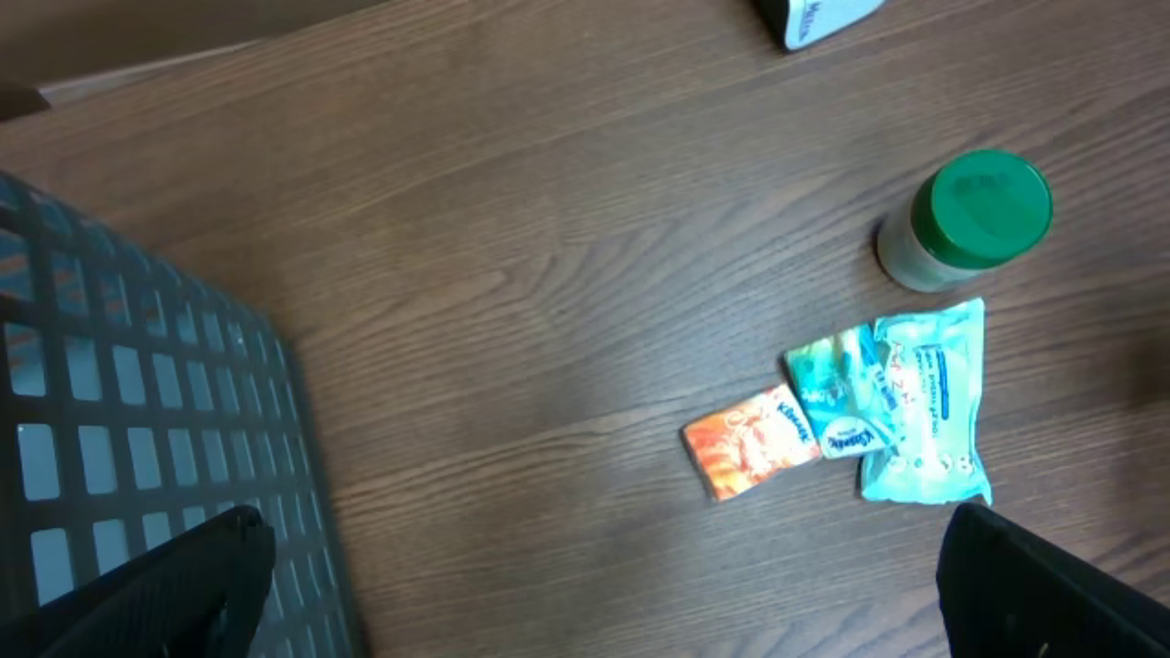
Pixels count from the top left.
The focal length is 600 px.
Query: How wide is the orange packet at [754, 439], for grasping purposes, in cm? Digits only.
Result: 4.8
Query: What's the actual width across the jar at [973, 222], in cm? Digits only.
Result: 6.2
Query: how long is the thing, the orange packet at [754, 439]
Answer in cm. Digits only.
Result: 7.3
